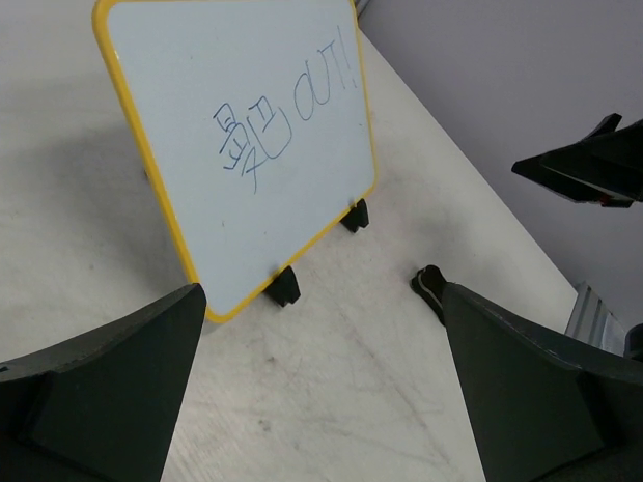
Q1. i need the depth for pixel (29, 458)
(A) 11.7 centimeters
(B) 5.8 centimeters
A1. (B)

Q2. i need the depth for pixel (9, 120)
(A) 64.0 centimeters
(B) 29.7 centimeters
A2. (B)

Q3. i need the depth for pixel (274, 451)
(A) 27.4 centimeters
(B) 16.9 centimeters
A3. (A)

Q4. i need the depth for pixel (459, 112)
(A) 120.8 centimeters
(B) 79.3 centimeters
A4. (B)

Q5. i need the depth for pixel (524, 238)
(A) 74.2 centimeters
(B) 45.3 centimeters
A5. (A)

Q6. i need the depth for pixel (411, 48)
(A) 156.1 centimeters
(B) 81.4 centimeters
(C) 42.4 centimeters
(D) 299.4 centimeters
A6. (B)

